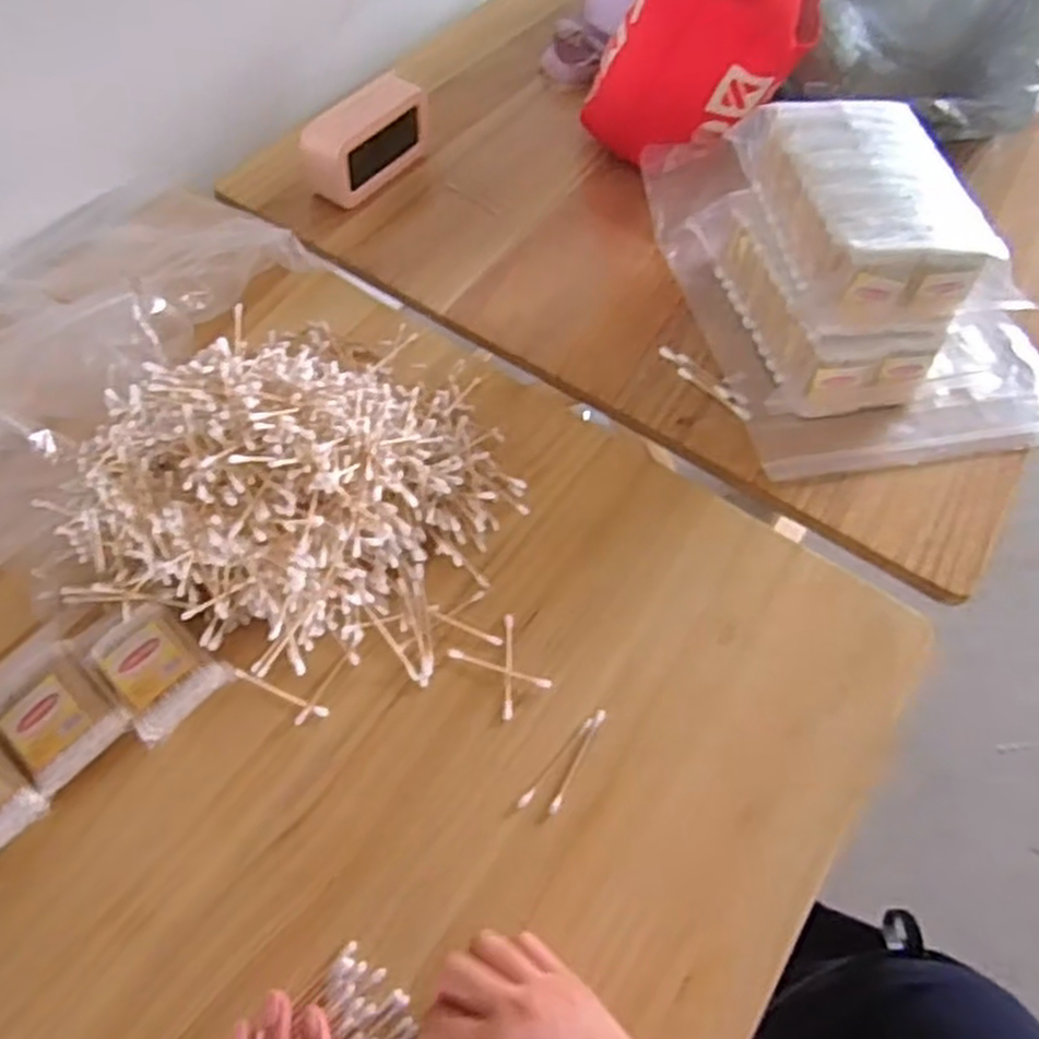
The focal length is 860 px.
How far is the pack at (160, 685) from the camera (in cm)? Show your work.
Endpoints: (111, 624), (190, 715)
Real span ≈ 7.7 cm
Span in the image = sqrt((190 - 111)^2 + (715 - 624)^2) = 121 px
Depth = focal length * real span / span in the image = 860 * 7.7 / 121 = 54.7 cm
